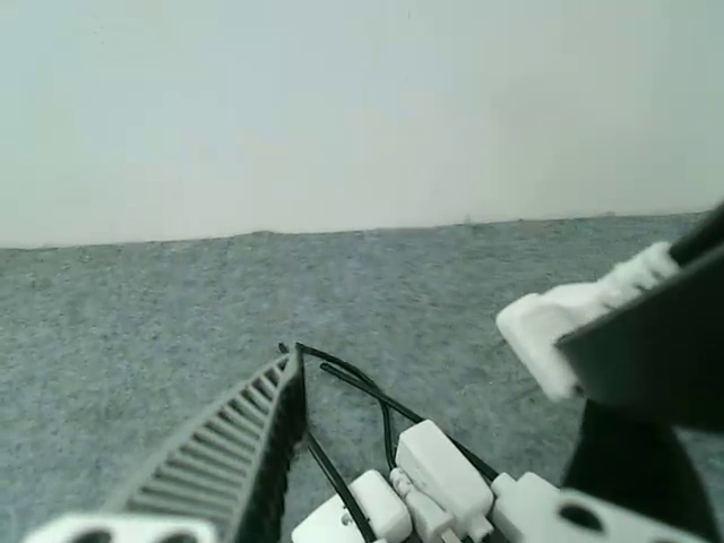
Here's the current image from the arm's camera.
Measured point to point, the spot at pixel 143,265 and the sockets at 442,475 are 10 inches apart.
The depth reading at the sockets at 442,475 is 9 inches.
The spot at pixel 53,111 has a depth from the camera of 14 inches.
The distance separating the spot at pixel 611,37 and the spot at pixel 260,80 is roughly 9 inches.
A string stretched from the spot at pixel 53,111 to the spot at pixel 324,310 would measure 10 inches.
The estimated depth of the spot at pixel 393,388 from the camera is 11 inches.
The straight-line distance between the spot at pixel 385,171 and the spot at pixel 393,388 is 7 inches.
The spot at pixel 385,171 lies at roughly 16 inches from the camera.
